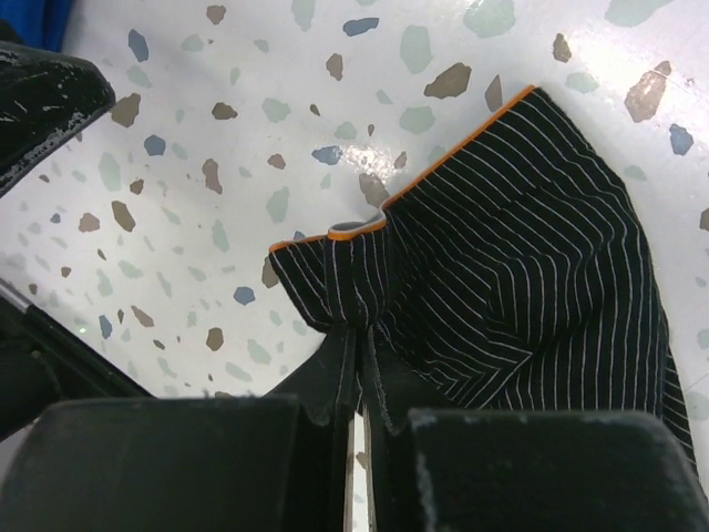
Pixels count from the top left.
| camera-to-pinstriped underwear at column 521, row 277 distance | 182 mm |
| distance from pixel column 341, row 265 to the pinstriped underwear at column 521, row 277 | 90 mm |
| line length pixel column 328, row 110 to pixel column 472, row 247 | 93 mm |
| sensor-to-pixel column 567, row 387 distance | 178 mm |
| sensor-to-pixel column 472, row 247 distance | 195 mm |
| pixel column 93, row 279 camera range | 310 mm |
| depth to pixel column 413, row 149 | 198 mm |
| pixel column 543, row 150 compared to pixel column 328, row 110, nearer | pixel column 543, row 150 |
